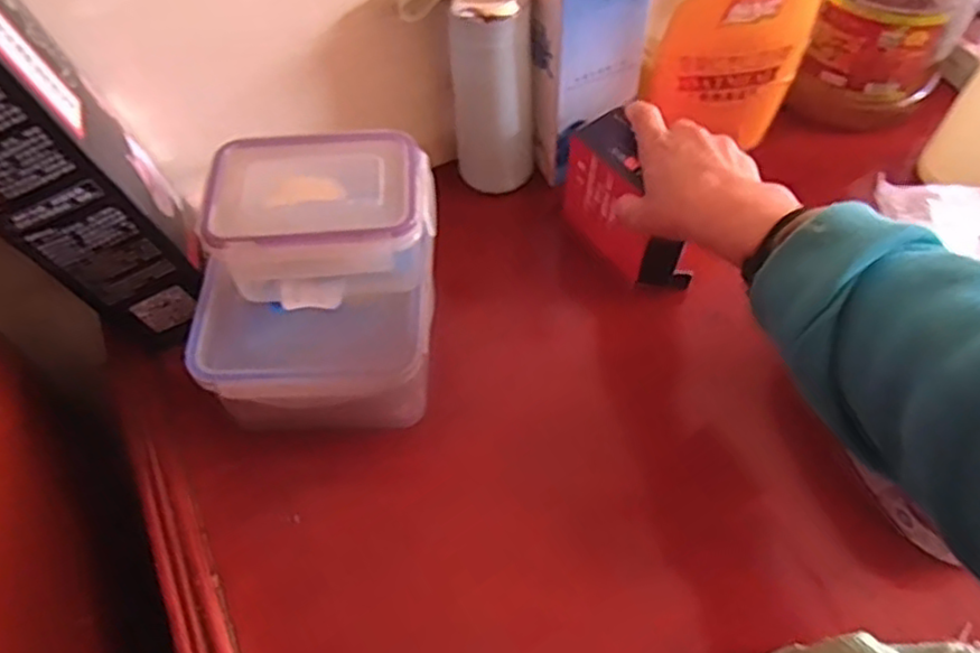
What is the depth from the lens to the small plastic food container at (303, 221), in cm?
45.2
